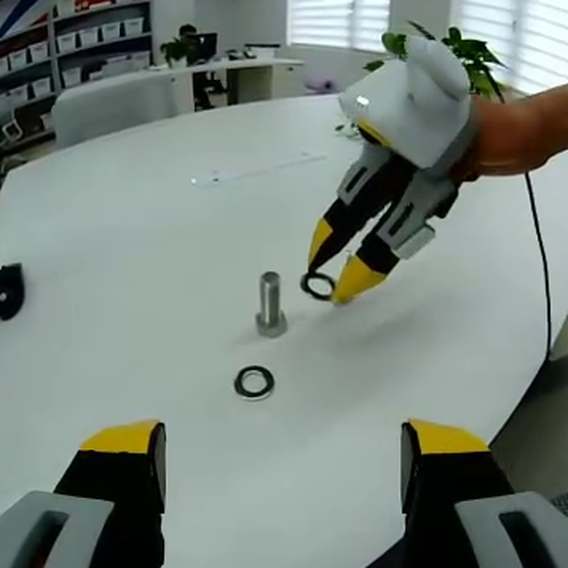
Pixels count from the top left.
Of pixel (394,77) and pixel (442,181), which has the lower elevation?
Pixel (442,181)
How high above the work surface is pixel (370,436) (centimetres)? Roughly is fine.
0 centimetres
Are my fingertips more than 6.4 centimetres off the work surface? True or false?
True
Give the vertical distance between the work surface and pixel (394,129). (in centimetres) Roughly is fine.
22 centimetres
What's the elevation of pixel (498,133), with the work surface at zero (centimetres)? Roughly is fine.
22 centimetres
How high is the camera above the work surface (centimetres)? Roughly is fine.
27 centimetres
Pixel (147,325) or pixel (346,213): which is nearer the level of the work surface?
Pixel (147,325)
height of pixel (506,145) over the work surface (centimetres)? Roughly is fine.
22 centimetres
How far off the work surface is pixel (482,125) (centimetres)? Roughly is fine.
23 centimetres
